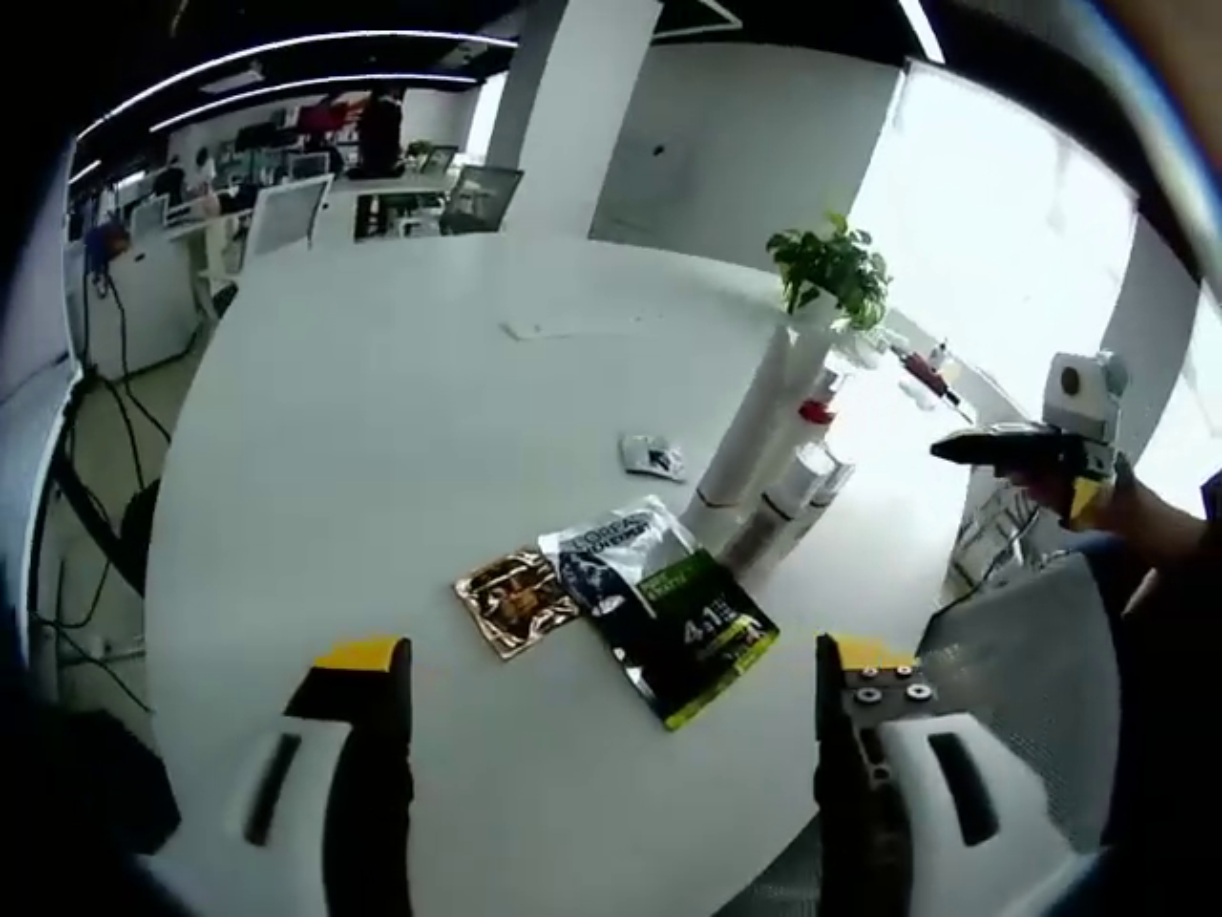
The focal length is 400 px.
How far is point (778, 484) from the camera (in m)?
0.246
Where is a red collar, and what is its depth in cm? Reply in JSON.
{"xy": [816, 409], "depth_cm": 27.0}
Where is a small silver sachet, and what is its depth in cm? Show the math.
Pixel: (652, 453)
Opposite edges: (619, 450), (683, 462)
Span in pixels = sqrt((683 - 619)^2 + (462 - 450)^2) = 65 px
True span: about 6.4 cm
Depth = focal length * true span / span in pixels = 400 * 6.4 / 65 = 39.4 cm
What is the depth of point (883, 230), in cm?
178.2
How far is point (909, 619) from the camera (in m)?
0.305
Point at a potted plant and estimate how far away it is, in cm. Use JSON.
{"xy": [827, 266], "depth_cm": 86.2}
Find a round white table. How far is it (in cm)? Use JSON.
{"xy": [382, 421], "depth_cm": 32.6}
